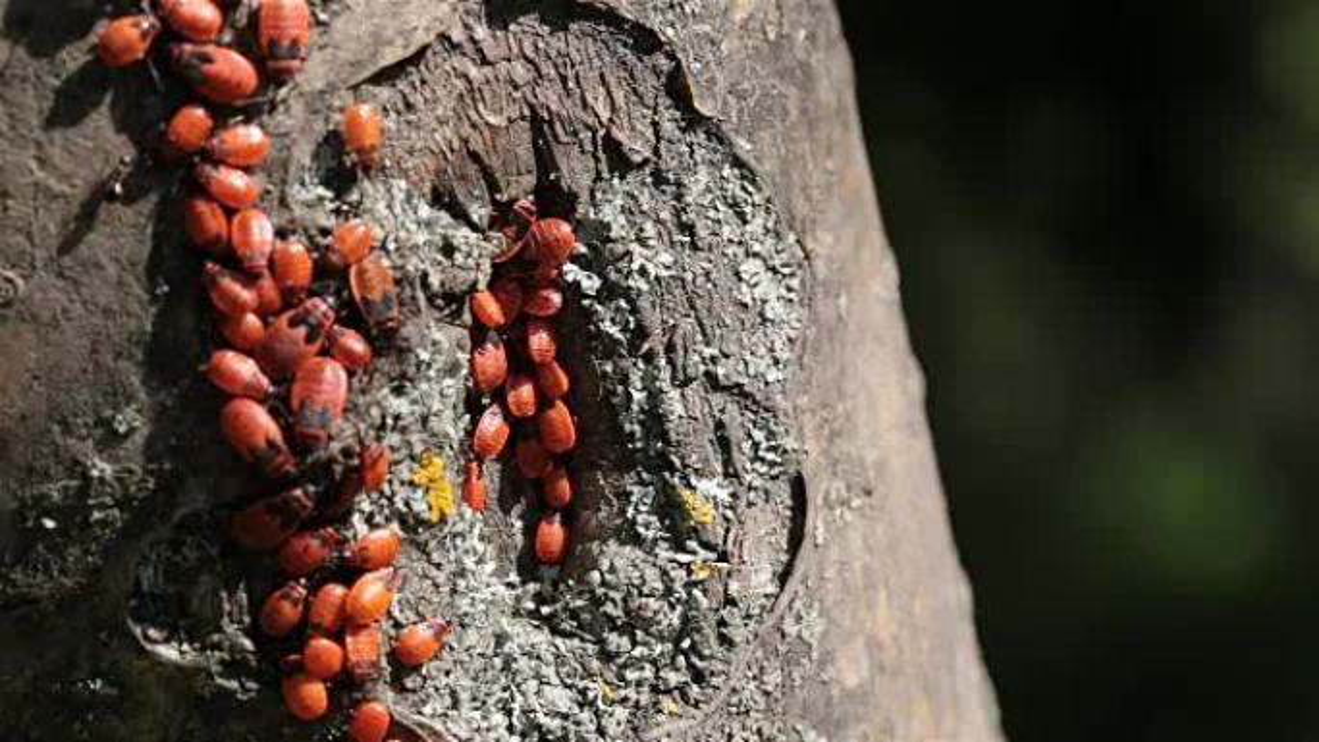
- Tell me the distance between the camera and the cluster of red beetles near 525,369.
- Approximately 31.9 centimetres.
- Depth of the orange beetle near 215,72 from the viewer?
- Estimated at 28.3 centimetres.
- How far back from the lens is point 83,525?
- Point 83,525 sits about 29.3 centimetres away.
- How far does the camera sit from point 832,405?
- Estimated at 33.8 centimetres.
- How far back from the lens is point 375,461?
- Point 375,461 sits about 29.9 centimetres away.
